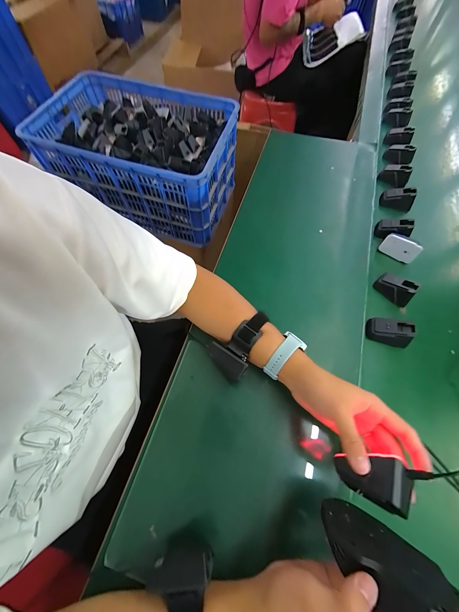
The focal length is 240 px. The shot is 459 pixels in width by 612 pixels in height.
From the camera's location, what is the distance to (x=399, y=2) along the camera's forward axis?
1.05 metres

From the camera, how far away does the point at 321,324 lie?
46.7cm

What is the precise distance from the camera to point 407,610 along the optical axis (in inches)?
6.95

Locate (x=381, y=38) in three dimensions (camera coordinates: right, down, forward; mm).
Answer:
(663, -1168, 1030)

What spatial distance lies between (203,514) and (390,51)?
4.829 ft

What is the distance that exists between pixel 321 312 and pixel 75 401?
431mm

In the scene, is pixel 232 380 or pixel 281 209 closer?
pixel 232 380

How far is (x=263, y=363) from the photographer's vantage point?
348 millimetres

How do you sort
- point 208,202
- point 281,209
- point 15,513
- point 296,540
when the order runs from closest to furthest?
point 15,513
point 296,540
point 281,209
point 208,202

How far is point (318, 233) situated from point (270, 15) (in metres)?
1.14

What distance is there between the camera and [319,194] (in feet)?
1.88

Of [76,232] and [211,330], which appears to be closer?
[76,232]

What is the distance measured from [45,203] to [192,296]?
0.22 meters

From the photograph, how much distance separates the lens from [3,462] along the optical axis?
0.23m

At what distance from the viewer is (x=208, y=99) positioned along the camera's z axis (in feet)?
2.69

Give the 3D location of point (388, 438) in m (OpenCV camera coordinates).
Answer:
(0.184, 0.153, 0.273)

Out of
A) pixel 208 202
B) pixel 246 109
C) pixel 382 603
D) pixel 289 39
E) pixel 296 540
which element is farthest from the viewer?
pixel 246 109

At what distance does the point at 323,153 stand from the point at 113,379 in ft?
2.39

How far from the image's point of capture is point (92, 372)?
12.04 inches

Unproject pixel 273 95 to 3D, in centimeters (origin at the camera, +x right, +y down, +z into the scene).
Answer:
(22.6, -107.7, 121.1)

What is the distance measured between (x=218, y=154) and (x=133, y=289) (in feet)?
2.04

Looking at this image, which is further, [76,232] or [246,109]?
[246,109]

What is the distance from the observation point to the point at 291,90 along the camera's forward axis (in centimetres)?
119.5
